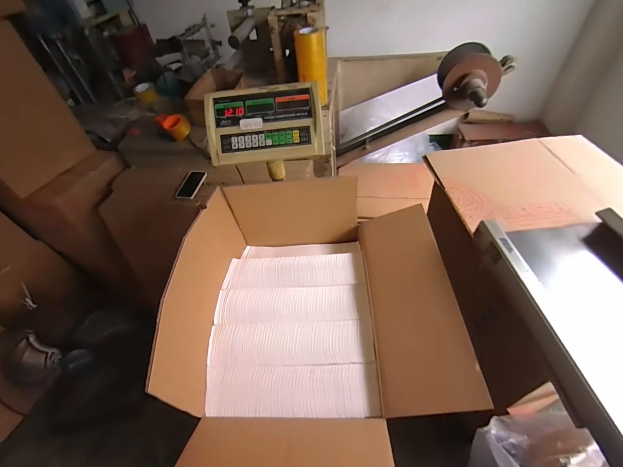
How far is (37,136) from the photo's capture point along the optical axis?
1.121m

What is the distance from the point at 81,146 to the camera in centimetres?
126.8

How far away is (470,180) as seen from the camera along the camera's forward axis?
0.829m

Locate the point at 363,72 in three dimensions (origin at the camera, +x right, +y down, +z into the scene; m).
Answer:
(0.291, -0.894, 1.657)

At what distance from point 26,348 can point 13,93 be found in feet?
2.957

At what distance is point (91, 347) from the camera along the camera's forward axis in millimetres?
1246

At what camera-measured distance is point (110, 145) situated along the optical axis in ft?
4.774

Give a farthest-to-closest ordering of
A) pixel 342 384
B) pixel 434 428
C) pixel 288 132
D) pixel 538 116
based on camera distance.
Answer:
pixel 538 116 > pixel 434 428 > pixel 288 132 > pixel 342 384

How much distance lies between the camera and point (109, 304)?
50.59 inches

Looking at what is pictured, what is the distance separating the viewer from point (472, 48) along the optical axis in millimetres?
1346

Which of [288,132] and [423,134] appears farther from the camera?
[423,134]

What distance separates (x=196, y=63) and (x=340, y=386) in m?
1.545

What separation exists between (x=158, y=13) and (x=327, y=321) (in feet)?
6.067

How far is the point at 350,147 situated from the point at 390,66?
483mm

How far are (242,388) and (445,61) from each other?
1.539m

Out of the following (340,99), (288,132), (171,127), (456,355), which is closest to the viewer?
(456,355)

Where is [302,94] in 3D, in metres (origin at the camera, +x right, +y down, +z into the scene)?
(-0.021, -0.314, 0.678)

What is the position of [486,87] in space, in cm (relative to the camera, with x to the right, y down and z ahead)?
(77.2, -64.2, 131.5)

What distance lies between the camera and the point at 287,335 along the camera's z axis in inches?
27.22

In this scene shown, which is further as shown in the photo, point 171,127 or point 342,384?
point 171,127

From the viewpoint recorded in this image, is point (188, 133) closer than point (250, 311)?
No

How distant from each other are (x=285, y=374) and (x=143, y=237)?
0.990 meters

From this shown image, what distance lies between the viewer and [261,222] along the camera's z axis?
85.5cm
